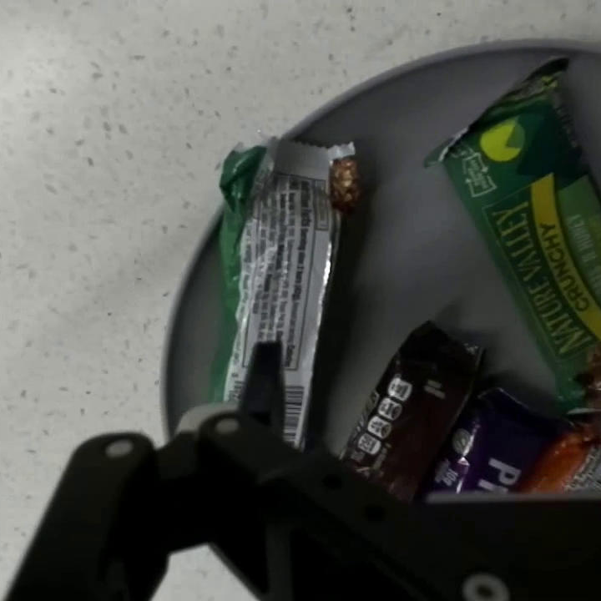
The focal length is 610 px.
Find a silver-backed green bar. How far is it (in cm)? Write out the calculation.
Position in the image: (286, 243)
Edge pixels: (223, 278), (325, 296)
Apparent size = √((325 − 223)² + (296 − 278)²) = 104 px
Actual size ≈ 3.6 cm
Distance from the camera = focal length × actual size ÷ apparent size = 610 × 3.6 ÷ 104 = 21.1 cm
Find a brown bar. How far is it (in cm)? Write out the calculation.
Position in the image: (415, 409)
Edge pixels: (375, 389), (452, 429)
Apparent size = √((452 − 375)² + (429 − 389)²) = 87 px
Actual size ≈ 3.2 cm
Distance from the camera = focal length × actual size ÷ apparent size = 610 × 3.2 ÷ 87 = 22.4 cm
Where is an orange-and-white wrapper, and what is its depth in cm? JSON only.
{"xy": [565, 459], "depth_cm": 22.6}
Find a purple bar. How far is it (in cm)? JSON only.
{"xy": [495, 443], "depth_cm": 22.6}
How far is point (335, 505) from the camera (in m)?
0.088
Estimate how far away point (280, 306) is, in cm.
21.5
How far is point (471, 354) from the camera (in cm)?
22.9
